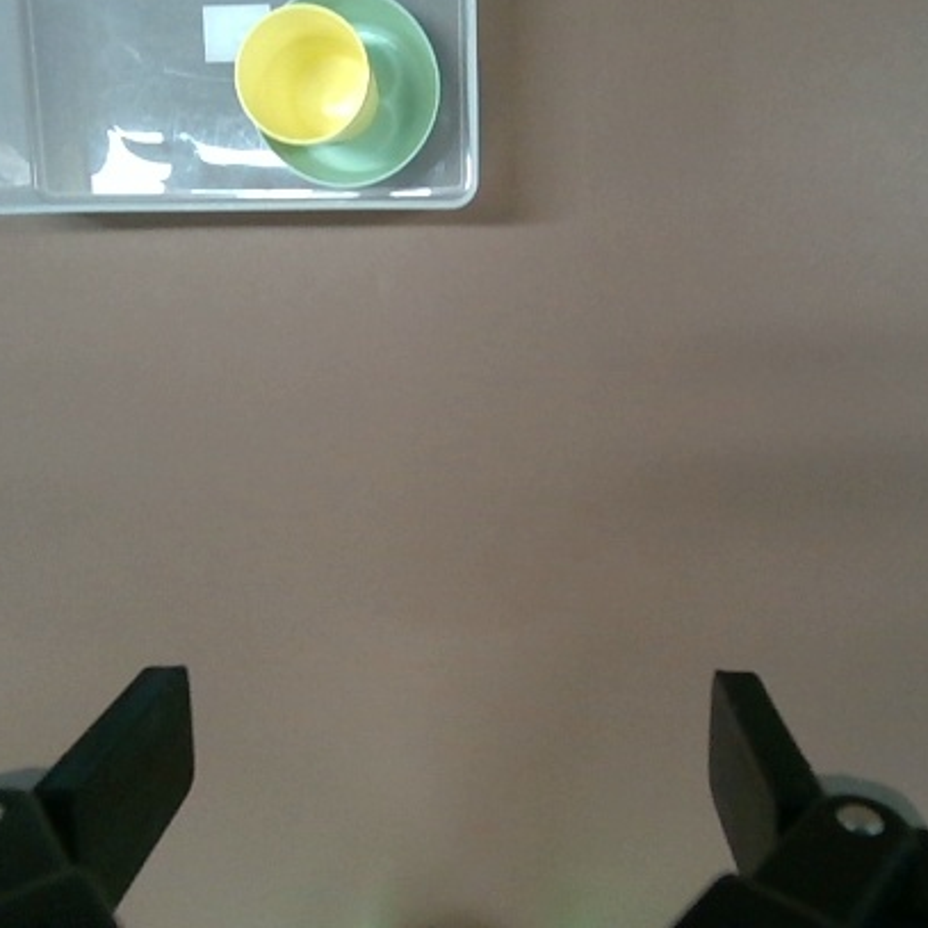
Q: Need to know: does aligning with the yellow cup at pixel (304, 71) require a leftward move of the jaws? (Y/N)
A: Y
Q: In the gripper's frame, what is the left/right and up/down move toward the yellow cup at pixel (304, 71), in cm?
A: Left 10.8 centimeters, up 21.6 centimeters.
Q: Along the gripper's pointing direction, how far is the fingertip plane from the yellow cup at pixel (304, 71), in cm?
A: Roughly 36.9 centimeters.
